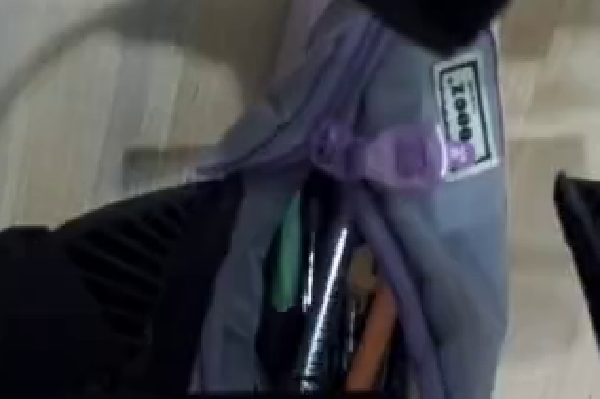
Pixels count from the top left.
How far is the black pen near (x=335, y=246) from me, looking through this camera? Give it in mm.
The black pen near (x=335, y=246) has a depth from the camera of 234 mm.
